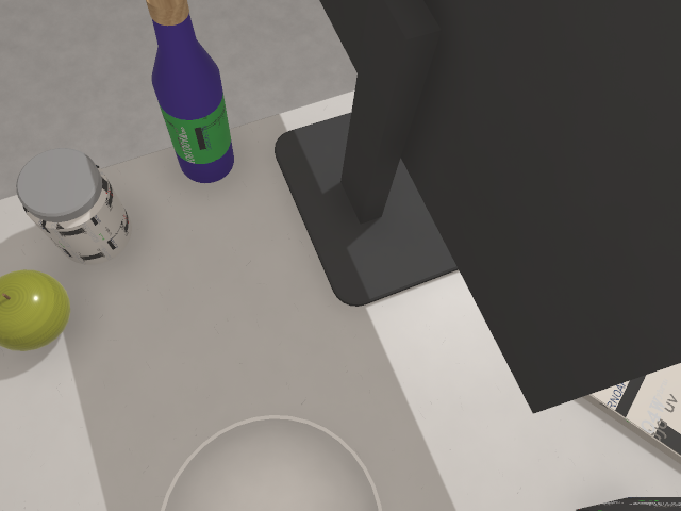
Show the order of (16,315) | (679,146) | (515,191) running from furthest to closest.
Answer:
(16,315)
(515,191)
(679,146)

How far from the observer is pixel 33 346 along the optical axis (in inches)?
20.25

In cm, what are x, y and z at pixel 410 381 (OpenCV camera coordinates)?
(6.8, 12.3, 56.5)

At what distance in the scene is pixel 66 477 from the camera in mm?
509

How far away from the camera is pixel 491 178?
37.9cm

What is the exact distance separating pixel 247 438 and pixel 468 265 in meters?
0.239

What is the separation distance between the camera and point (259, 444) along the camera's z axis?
0.508 meters

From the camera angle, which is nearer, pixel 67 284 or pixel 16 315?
pixel 16 315

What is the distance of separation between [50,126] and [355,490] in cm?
160.7

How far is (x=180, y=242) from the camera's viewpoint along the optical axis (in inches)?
23.72

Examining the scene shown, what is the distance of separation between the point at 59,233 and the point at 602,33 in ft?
1.488

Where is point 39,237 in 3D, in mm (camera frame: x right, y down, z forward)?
(-308, -18, 592)

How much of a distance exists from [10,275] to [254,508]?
0.299 meters

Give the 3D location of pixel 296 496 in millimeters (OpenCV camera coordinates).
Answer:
(-39, 214, 513)

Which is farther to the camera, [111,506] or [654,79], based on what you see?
[111,506]

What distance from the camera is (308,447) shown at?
508 mm

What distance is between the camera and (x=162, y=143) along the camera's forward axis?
5.632ft

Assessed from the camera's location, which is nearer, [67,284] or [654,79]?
[654,79]

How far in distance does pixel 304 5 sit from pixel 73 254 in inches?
65.03

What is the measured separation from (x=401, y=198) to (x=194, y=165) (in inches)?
8.79

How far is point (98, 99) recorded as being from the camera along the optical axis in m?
1.758

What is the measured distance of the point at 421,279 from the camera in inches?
23.49

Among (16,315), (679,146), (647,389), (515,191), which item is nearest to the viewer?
(679,146)
